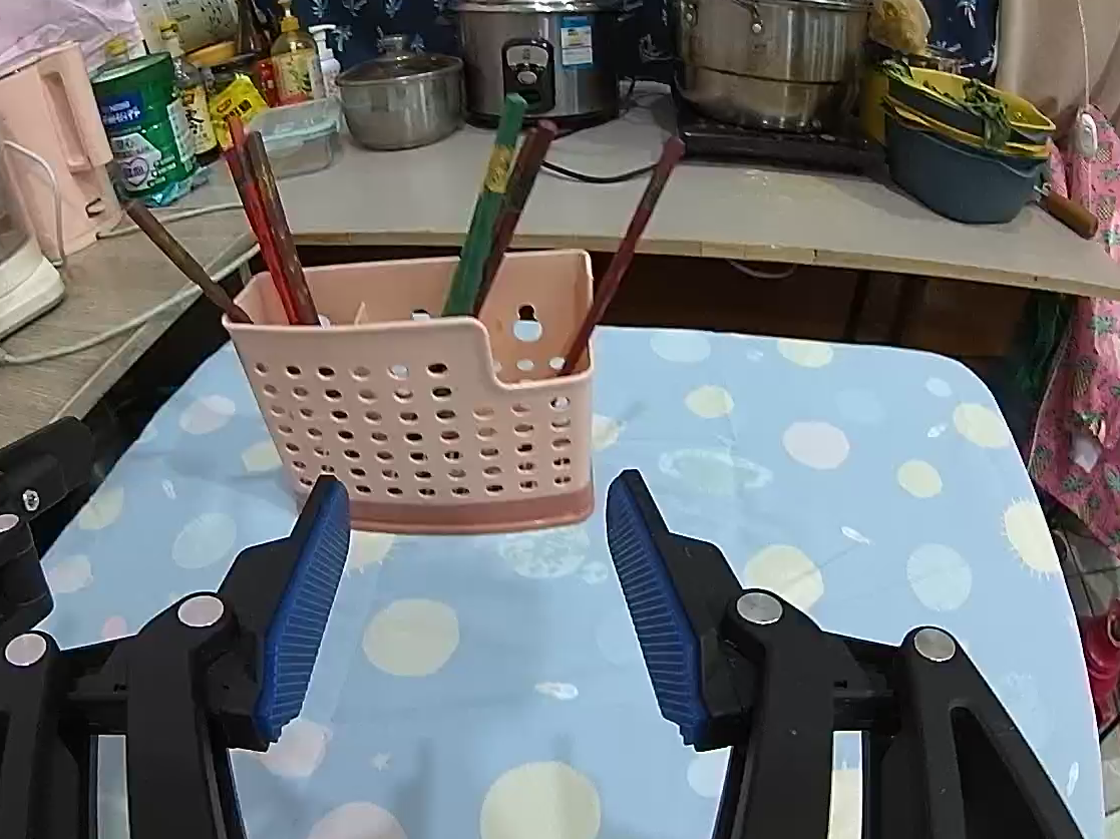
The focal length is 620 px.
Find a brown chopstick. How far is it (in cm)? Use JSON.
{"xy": [672, 153], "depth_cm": 29.2}
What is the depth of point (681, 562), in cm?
8.8
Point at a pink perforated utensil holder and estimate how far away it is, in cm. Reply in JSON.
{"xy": [449, 425], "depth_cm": 31.4}
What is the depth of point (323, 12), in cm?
111.7
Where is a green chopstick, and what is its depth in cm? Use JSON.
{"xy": [476, 245], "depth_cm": 26.2}
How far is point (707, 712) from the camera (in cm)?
6.2
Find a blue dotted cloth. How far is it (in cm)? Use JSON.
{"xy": [482, 787], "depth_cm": 22.8}
